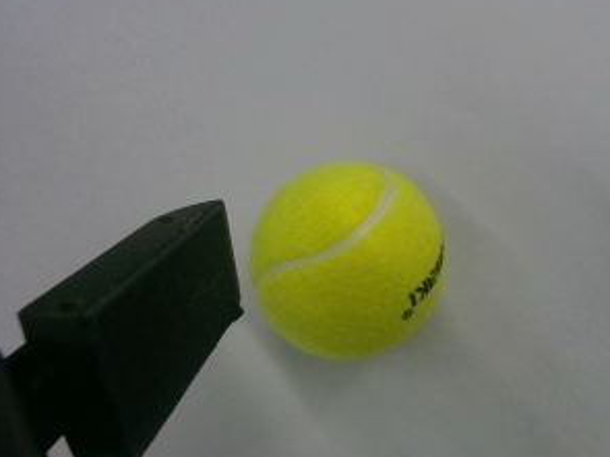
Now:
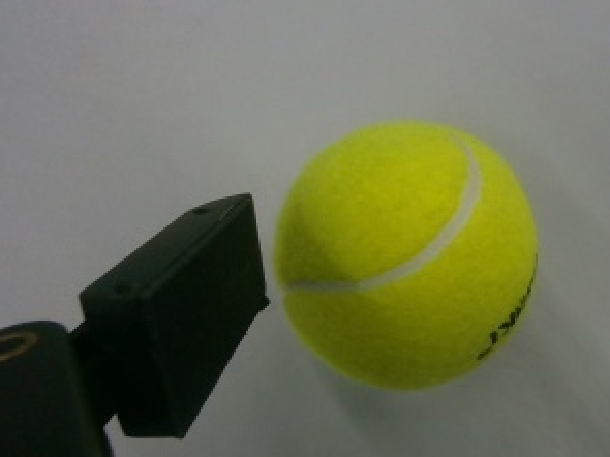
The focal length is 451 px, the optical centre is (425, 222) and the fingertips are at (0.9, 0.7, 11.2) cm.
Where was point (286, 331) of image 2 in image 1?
[259, 324]
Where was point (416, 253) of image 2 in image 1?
[349, 234]
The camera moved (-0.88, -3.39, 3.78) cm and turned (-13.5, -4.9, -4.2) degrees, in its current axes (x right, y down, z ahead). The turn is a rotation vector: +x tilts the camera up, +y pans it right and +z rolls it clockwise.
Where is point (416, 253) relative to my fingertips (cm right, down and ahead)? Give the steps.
In image 1: (349, 234)
Lens distortion: small
Without the rotation = (349, 234) rotated by (13.5, 4.9, 4.2) degrees = (390, 123)
Shift in y = 123 - 253 = -130 px
Pixels from centre = 123 - 222 = -99 px
Depth = (focal length × move down - pixels from centre × move ahead) / shift = (451 × (-3.39) - (-99) × 3.78) / (-130) = (-1528.89 - (-374.22)) / (-130) = -1154.67 / (-130) = 8.9 cm
Right of the camera = (x - centre x) × depth / focal length = (416 - 425) × 8.9 / 451 = -0.2 cm
Down from the camera = (y - centre y) × depth / focal length = (253 - 222) × 8.9 / 451 = 0.6 cm
Offset = (right, down, depth) - fingertips = (-0.2, 0.6, 8.9) - (0.9, 0.7, 11.2) = (-1.1, -0.1, -2.3) cm
Would the fingertips close on that exact spot? yes
